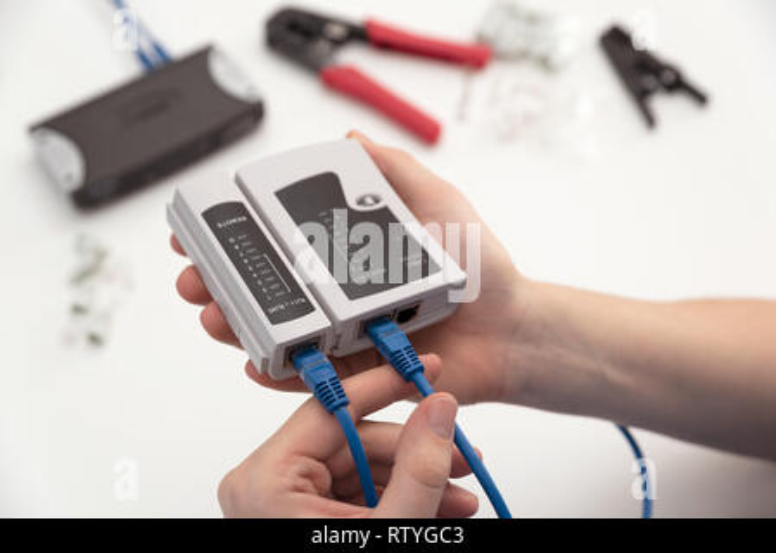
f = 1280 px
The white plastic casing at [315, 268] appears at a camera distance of 20.7 in.
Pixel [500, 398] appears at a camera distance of 23.7 in.
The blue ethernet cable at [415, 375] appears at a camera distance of 20.2 in.
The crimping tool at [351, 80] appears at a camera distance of 28.4 in.
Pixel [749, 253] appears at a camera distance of 27.5 in.
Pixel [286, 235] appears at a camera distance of 21.1 in.
